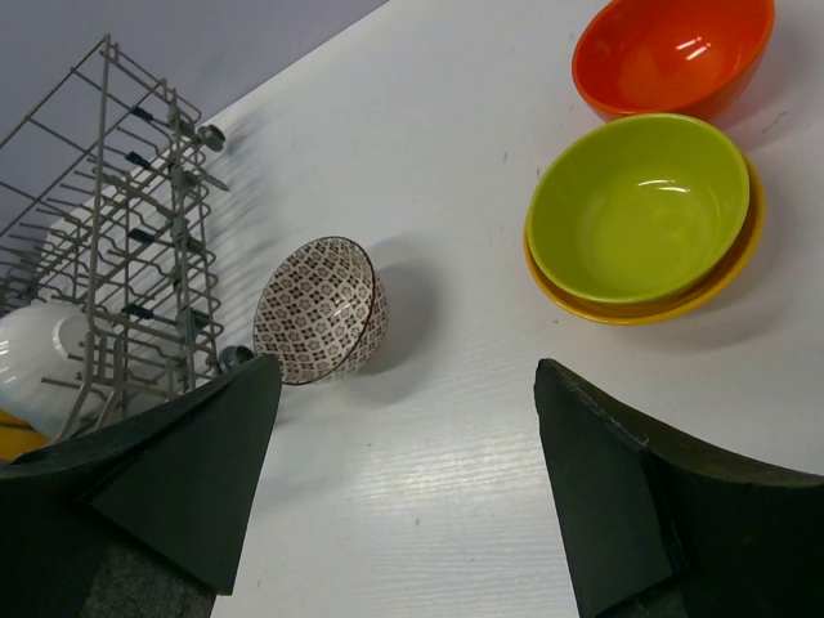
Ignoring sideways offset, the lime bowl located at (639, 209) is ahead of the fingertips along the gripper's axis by 17 cm.
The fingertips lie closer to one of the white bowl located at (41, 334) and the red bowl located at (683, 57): the red bowl.
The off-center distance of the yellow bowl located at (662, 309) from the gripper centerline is 13 cm to the right.
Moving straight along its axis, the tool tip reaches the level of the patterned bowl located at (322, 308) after 18 cm.
